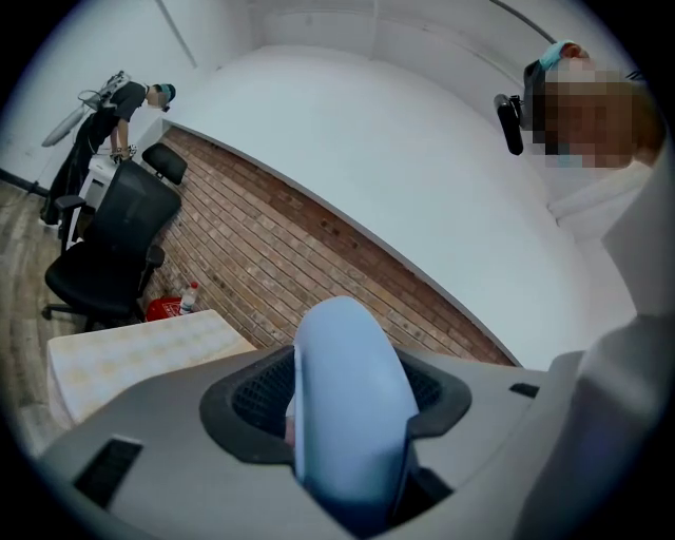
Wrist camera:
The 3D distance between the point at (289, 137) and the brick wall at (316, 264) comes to 74.6cm.
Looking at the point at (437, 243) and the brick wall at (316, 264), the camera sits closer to the point at (437, 243).
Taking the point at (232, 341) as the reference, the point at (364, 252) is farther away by 28.7cm.
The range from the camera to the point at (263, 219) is 84.2cm.
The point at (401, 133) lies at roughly 68.1cm from the camera.
